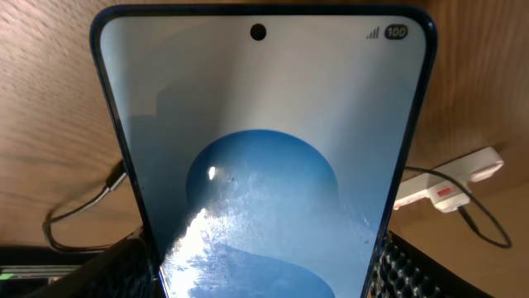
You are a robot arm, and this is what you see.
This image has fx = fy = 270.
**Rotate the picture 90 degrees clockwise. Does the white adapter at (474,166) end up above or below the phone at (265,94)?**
below

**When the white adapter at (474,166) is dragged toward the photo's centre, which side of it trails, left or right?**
right

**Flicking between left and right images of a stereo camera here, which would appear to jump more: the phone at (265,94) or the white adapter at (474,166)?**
the phone

